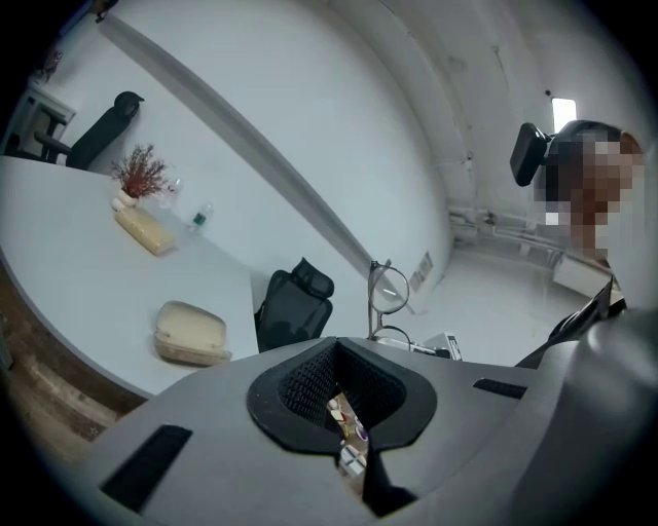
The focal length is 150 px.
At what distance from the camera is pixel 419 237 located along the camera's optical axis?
1.785 m

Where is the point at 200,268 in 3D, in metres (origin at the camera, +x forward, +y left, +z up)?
(0.542, 0.560, -0.027)

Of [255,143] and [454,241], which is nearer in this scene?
[255,143]

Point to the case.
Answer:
[191, 333]

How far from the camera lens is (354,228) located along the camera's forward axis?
1.250 m

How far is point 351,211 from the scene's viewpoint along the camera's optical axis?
1193 millimetres

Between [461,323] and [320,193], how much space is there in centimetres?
257.6

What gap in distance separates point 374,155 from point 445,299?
2.378m

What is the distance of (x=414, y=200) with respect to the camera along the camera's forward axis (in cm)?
156.3

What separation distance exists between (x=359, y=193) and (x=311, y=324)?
3.442ft

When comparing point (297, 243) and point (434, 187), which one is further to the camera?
point (434, 187)

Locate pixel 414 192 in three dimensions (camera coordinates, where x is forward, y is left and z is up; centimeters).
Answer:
(153.4, -91.2, 78.0)

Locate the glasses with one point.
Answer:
(389, 293)

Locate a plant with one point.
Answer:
[138,171]

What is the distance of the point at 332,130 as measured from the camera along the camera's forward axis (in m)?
0.934

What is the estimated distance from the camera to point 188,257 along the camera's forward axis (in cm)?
52.3

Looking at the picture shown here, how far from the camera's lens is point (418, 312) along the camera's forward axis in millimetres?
2357

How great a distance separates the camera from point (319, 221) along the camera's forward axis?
1236mm

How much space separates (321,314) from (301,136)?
1.220 m

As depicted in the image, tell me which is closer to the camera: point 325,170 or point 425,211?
point 325,170
